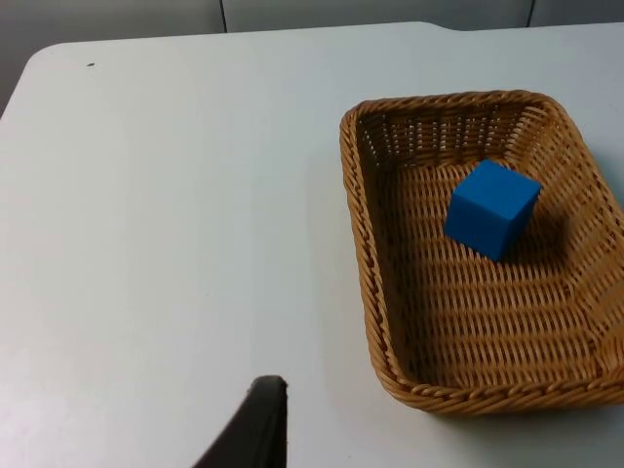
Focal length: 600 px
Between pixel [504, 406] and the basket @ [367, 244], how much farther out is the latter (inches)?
3.0 in
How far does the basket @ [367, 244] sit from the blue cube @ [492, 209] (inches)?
4.0 in
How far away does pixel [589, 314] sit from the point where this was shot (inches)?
17.8 in
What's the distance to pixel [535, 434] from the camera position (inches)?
16.1 in
